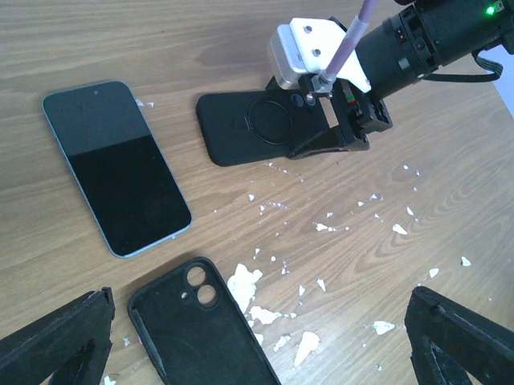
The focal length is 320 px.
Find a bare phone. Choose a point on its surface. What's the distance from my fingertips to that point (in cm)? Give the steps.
Where the fingertips would meet: at (258, 308), depth ≈ 9.5 cm
Bare phone: at (116, 178), depth ≈ 25.7 cm
Forward = object depth - fingertip depth = 25.7 - 9.5 = 16.2 cm
Right of the fingertips ≈ -11.4 cm
Down from the fingertips ≈ -4.8 cm
Total distance = √(forward² + right² + down²) = √(16.2² + (-11.4)² + (-4.8)²) = 20.4 cm
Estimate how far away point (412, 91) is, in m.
0.475
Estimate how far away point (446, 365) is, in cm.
7.9
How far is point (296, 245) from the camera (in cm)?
31.7
